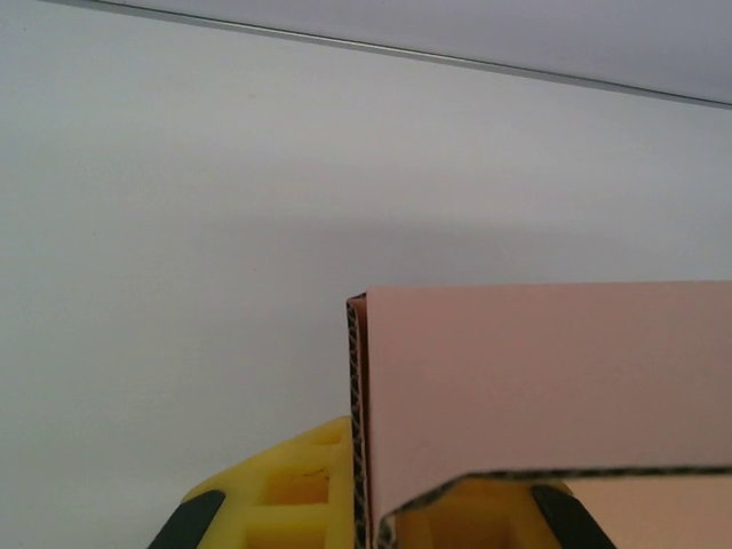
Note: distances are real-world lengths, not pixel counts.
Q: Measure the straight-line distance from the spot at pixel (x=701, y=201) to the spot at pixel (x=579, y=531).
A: 48.5 centimeters
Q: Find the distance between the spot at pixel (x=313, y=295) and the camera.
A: 27.9 centimeters
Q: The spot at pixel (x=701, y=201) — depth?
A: 42.3 centimeters
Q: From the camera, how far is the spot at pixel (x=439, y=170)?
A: 36.8 centimeters
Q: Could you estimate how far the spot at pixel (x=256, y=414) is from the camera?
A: 23.3 centimeters
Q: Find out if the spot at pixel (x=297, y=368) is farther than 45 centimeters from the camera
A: no
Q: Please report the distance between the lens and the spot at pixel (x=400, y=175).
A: 35.5 centimeters
